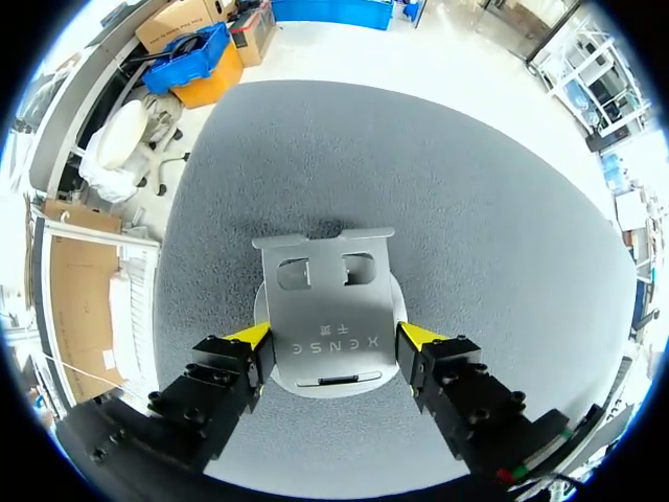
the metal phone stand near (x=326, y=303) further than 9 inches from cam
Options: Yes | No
No
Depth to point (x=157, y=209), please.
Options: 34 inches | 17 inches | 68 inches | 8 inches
34 inches
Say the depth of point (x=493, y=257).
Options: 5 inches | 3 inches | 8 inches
5 inches
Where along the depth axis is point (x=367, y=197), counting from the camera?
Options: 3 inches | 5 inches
5 inches
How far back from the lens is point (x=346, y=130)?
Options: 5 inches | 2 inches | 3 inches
5 inches
